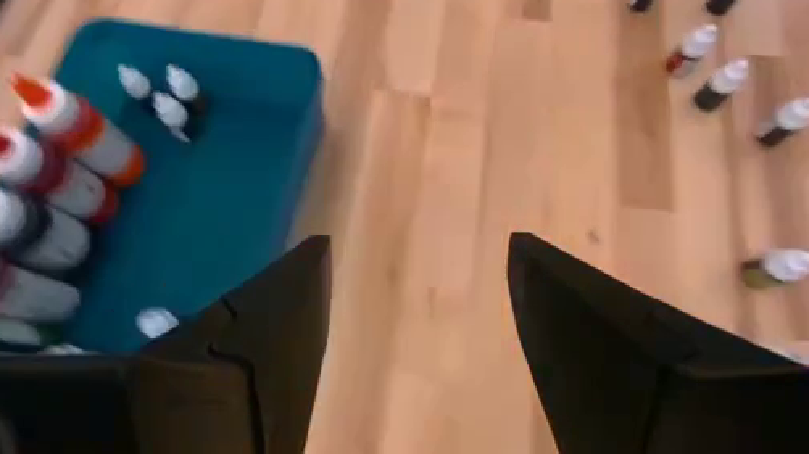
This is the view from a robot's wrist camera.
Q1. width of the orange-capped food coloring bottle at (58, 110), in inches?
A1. Best guess: 1.2 in.

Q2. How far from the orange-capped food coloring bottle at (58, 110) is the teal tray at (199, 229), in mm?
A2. Straight line: 120 mm.

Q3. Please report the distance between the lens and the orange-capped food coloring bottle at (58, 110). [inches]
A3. It's 12.3 in away.

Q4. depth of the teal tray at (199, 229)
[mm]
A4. About 376 mm from the camera.

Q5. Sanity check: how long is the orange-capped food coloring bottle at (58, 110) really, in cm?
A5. It's 10.9 cm long.

